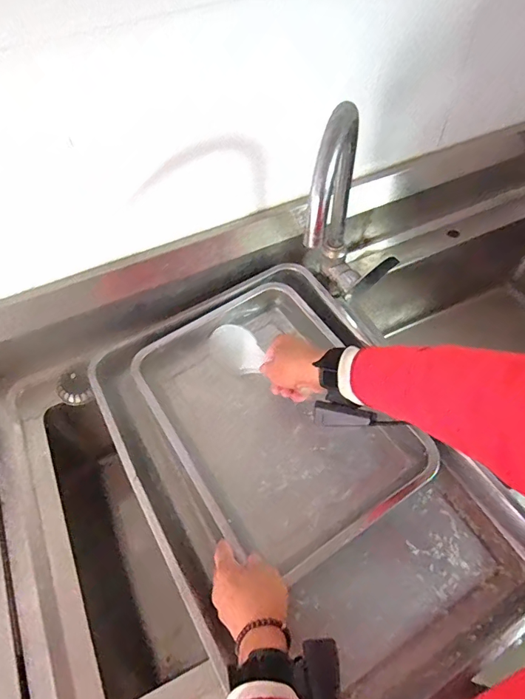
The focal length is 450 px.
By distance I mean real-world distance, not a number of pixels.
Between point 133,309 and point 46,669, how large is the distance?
482 millimetres

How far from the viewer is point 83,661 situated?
1.703 ft

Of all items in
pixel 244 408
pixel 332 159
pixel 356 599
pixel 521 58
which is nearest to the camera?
pixel 332 159

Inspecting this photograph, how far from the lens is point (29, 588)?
55.2cm

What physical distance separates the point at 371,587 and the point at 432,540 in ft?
0.323

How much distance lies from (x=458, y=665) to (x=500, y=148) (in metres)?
0.945

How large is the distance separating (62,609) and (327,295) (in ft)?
1.863

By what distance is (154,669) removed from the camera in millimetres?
692

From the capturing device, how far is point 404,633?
1.655 feet

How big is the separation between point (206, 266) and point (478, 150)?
0.669 metres

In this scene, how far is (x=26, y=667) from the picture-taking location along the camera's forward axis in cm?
50.8

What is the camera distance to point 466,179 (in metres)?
0.837

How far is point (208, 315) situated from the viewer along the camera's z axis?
0.727 meters

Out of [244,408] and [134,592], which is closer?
[244,408]

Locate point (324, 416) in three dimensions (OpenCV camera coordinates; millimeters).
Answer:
(73, 79, 526)

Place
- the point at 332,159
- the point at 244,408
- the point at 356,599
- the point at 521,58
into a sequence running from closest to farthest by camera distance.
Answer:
the point at 332,159 < the point at 356,599 < the point at 244,408 < the point at 521,58

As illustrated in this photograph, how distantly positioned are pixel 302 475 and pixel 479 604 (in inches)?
9.77

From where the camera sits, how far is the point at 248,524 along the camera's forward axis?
0.570 metres

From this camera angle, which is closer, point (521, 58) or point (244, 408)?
point (244, 408)

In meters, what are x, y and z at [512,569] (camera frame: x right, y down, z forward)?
(0.298, 0.263, 0.535)

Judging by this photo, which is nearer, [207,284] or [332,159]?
[332,159]

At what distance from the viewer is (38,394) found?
0.696 metres

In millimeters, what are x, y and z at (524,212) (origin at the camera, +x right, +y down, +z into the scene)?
(523, -274, 894)
